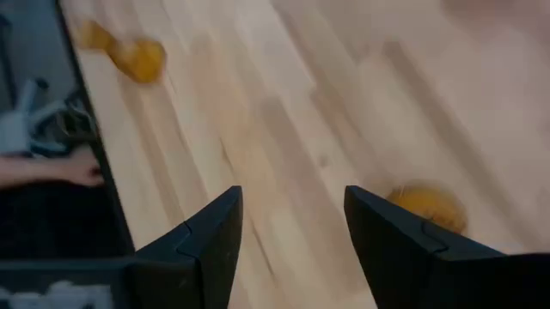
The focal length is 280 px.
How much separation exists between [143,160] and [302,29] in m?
0.273

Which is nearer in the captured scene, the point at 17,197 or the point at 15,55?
the point at 17,197

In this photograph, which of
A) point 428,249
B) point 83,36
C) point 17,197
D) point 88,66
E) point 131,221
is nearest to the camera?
point 428,249

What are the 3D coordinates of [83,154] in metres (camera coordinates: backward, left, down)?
(-0.702, 0.482, -0.001)

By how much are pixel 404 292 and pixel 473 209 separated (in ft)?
0.685

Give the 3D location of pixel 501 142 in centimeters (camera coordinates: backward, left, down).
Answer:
(-22.5, -18.6, -0.9)

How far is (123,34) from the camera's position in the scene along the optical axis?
1.402ft

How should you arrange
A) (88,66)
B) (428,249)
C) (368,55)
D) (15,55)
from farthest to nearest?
1. (15,55)
2. (88,66)
3. (368,55)
4. (428,249)

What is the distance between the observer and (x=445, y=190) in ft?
0.784

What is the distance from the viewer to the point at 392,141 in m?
0.262

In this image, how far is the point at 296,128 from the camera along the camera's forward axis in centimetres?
30.2

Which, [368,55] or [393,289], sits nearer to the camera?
[393,289]

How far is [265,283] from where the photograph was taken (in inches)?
11.94

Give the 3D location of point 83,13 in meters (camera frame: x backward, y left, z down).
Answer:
(-0.474, 0.326, -0.243)

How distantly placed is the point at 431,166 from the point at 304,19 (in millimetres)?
201

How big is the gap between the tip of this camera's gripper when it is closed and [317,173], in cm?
18.3

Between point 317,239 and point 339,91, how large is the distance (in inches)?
6.00

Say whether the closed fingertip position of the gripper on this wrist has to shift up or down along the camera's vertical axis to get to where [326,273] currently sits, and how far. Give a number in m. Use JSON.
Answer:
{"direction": "down", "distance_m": 0.100}

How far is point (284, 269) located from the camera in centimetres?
29.6

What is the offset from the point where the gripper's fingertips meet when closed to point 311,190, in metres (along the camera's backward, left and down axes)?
(-0.181, -0.029, 0.019)

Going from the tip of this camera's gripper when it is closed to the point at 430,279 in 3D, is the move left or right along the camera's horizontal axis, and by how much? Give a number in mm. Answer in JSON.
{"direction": "right", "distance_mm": 23}

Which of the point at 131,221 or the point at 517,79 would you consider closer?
the point at 517,79

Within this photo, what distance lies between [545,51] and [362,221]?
249 mm

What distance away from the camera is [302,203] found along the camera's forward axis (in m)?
0.293

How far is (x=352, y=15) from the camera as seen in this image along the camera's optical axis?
0.285 metres

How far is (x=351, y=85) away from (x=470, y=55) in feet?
0.338

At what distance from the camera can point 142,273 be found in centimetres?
3.9
